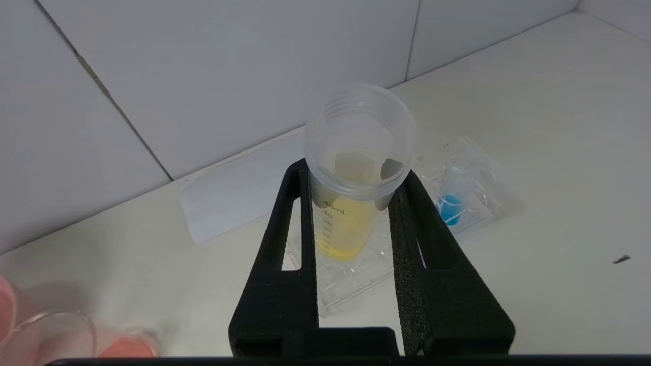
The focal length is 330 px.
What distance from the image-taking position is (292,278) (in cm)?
7.8

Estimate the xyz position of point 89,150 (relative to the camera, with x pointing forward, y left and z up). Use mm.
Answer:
(369, 265, 34)

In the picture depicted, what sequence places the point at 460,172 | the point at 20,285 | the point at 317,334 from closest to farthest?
the point at 317,334
the point at 460,172
the point at 20,285

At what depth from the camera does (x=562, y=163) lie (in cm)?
43.5

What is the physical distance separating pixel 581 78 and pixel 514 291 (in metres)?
0.398

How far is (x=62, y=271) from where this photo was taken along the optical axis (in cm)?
39.2

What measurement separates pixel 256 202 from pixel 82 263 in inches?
8.71

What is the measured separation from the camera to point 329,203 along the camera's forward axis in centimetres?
11.1

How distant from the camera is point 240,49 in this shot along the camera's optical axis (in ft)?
1.213

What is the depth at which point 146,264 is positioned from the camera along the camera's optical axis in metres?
0.390

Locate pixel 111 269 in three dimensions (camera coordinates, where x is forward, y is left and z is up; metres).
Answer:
(0.390, 0.252, -0.106)

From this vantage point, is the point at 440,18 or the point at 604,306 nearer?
the point at 604,306

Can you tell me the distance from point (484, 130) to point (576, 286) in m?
0.228

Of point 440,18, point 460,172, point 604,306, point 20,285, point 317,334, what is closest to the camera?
point 317,334

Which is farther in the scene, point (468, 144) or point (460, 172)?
point (468, 144)

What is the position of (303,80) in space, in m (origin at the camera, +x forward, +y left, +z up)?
(0.446, 0.026, 0.137)

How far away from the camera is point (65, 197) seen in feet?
1.302

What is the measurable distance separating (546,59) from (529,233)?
1.149 ft

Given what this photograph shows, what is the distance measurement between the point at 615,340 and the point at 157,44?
0.534 m

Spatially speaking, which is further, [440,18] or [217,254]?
[440,18]

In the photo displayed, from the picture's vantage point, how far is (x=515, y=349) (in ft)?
1.036

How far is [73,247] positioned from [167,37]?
29.0 cm

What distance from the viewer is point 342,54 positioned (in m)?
0.445
